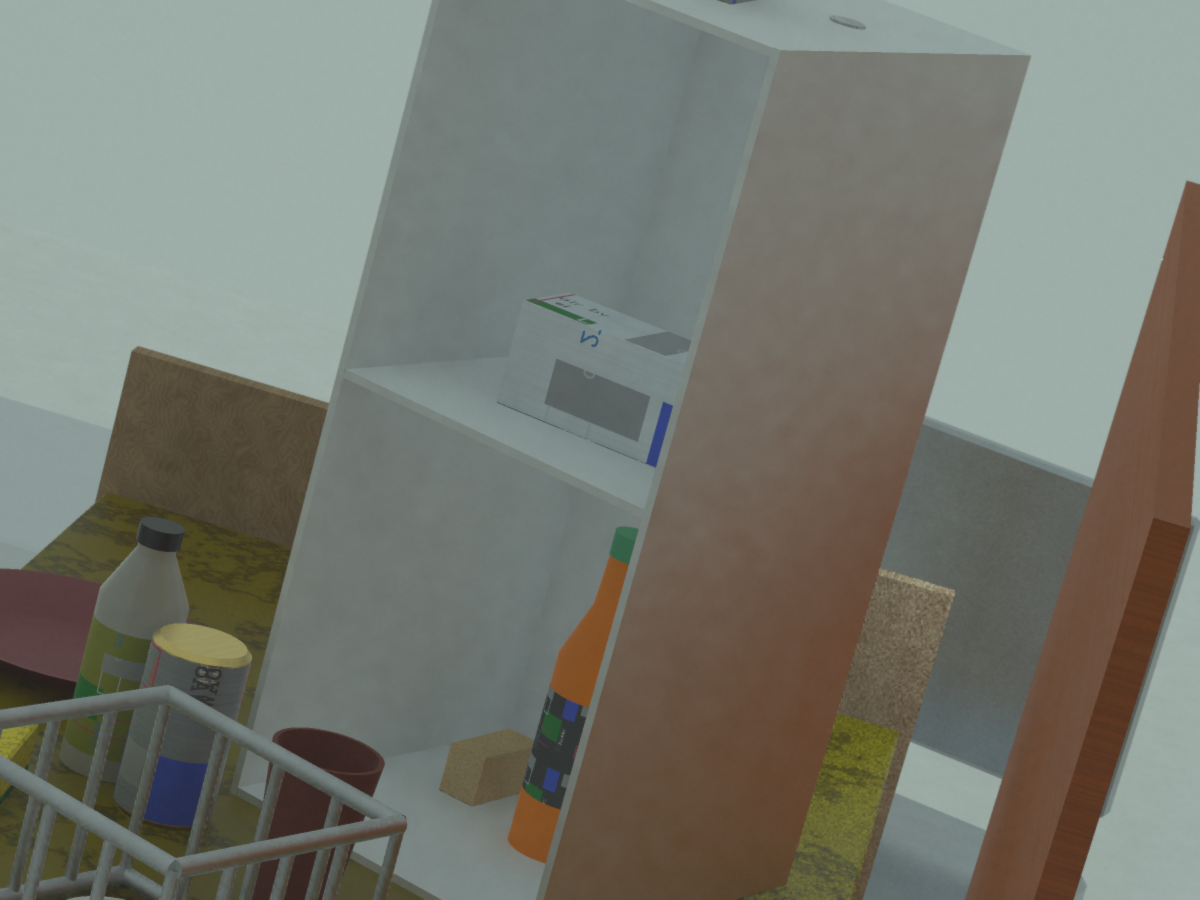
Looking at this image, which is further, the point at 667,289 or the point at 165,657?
the point at 667,289

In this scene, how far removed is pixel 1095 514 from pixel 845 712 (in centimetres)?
39.9

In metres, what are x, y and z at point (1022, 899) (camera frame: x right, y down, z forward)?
(0.238, 0.253, 2.351)

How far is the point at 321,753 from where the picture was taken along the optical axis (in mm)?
2638

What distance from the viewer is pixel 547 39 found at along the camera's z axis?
108.92 inches

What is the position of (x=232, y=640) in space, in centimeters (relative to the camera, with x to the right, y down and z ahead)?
(-24.0, 12.4, 272.3)

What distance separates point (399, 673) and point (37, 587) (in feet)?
1.02

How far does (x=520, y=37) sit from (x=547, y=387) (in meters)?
0.23

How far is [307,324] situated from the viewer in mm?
7387

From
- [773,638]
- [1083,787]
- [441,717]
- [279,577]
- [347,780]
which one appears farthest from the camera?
[279,577]

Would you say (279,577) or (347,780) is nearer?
(347,780)

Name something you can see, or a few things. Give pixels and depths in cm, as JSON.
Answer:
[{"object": "coin", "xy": [847, 22], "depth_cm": 267.3}, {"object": "box", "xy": [486, 767], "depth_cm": 287.7}]

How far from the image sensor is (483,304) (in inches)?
111.04

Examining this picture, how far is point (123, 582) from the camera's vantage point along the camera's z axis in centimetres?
274.0

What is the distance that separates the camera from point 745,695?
2.77m

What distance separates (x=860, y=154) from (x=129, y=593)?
1.837 feet

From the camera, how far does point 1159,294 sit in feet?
9.96

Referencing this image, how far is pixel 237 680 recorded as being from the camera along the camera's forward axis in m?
2.69
